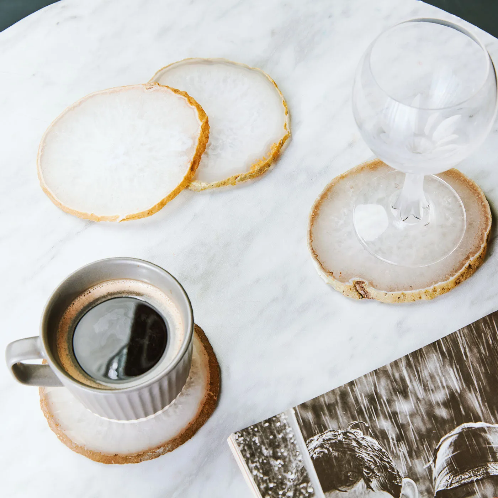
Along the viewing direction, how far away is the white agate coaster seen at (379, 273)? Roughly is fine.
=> 54 centimeters
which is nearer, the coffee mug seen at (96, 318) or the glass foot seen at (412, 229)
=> the coffee mug
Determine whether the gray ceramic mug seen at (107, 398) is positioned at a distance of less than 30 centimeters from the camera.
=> no
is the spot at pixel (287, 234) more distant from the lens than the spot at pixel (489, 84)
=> yes
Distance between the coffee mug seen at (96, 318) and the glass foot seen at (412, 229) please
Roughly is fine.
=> 20 centimeters
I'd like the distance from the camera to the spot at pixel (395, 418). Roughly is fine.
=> 51 centimeters
